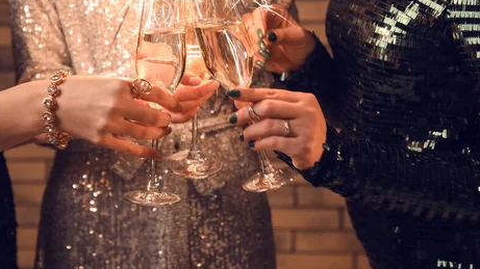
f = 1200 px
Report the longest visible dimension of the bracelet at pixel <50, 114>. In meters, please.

0.08 m

